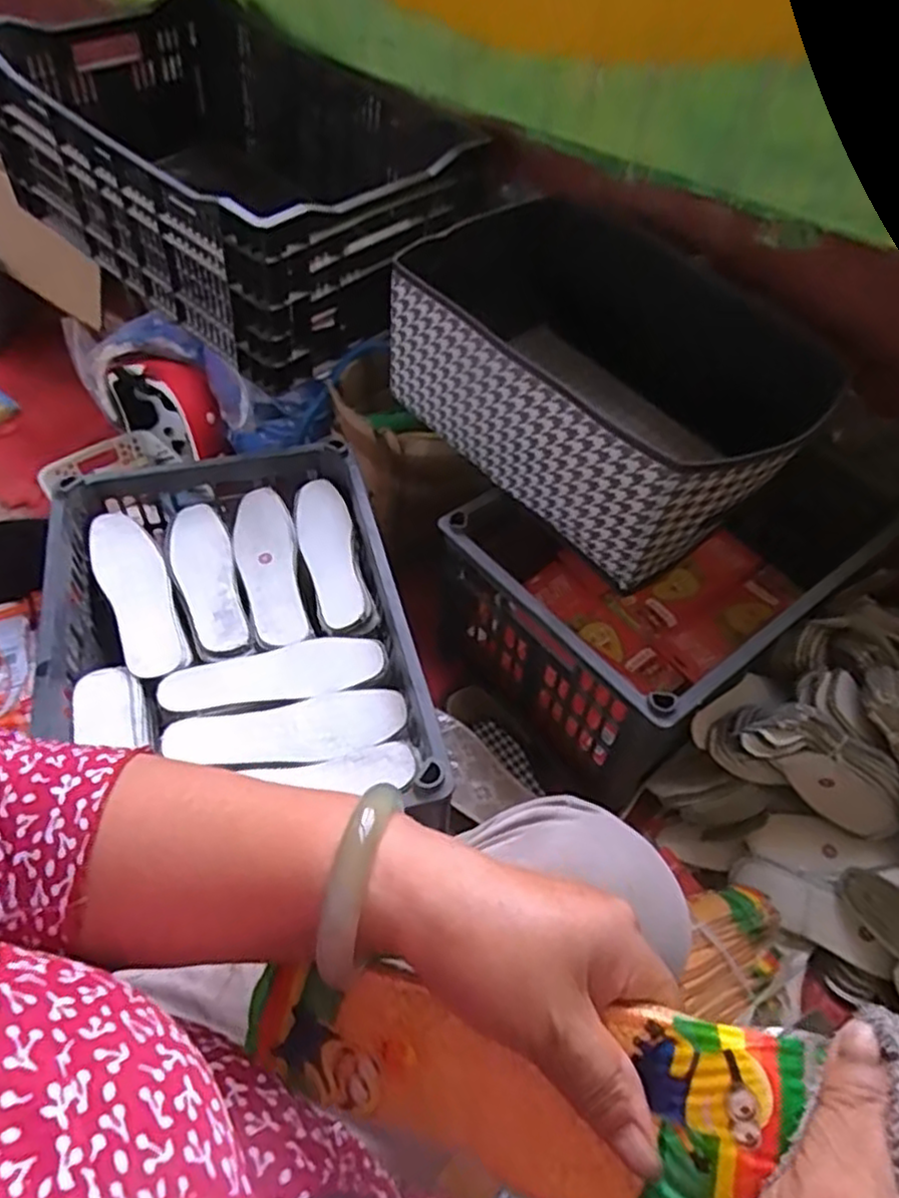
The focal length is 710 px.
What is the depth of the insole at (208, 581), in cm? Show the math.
Endpoints: (190, 506), (222, 657)
Physical size: about 17.5 cm
Size in pixels = sqrt((222 - 190)^2 + (657 - 506)^2) = 154 px
Distance from the camera = focal length * physical size / size in pixels = 710 * 17.5 / 154 = 80.7 cm
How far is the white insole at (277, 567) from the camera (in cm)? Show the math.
Endpoints: (253, 490), (284, 646)
Physical size: about 18.2 cm
Size in pixels = sqrt((284 - 253)^2 + (646 - 490)^2) = 159 px
Distance from the camera = focal length * physical size / size in pixels = 710 * 18.2 / 159 = 81.3 cm
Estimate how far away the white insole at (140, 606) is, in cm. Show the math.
Endpoints: (106, 513), (165, 676)
Physical size: about 19.1 cm
Size in pixels = sqrt((165 - 106)^2 + (676 - 513)^2) = 173 px
Distance from the camera = focal length * physical size / size in pixels = 710 * 19.1 / 173 = 78.4 cm
